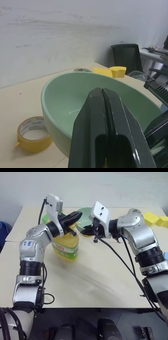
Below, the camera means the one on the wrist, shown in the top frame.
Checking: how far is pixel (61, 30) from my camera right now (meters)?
about 0.600 m
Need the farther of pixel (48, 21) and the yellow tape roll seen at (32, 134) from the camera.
pixel (48, 21)
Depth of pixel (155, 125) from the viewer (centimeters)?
about 11.1 cm
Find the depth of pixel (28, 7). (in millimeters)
about 467 mm
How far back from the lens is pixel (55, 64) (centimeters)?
about 65.3 cm
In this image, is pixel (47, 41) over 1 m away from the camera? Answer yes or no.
no
